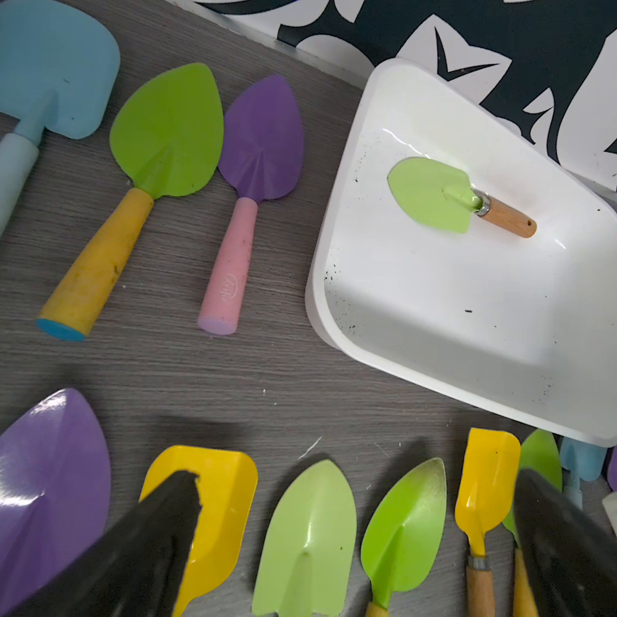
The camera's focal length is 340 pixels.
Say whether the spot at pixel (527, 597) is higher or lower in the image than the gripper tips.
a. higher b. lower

b

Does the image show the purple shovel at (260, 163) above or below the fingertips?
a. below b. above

b

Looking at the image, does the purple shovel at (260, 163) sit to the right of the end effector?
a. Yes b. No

b

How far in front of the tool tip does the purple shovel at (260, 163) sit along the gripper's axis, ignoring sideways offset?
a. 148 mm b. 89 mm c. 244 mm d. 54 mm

c

